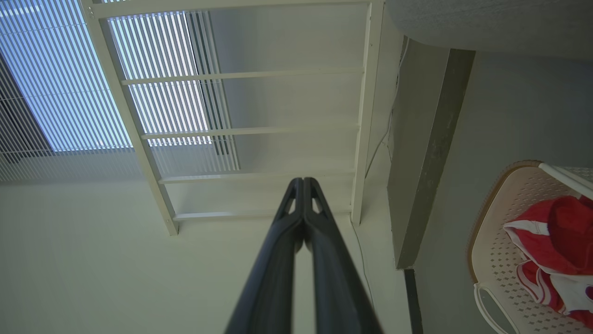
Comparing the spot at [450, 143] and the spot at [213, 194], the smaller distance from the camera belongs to the spot at [450, 143].
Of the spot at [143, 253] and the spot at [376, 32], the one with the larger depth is the spot at [143, 253].
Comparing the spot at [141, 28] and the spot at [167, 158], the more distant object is the spot at [167, 158].
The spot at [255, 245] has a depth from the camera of 104.2 cm.
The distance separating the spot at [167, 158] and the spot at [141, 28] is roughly 53.4 cm.
